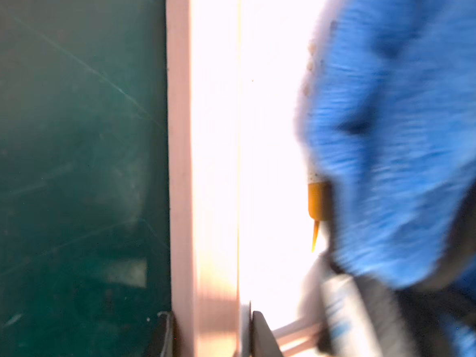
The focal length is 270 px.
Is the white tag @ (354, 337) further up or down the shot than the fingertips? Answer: down
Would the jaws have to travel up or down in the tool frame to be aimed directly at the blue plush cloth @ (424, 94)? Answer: up
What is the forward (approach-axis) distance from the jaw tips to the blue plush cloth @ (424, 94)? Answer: 0.016 metres
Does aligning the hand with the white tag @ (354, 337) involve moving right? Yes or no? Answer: yes
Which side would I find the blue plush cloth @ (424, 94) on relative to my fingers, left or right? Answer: right
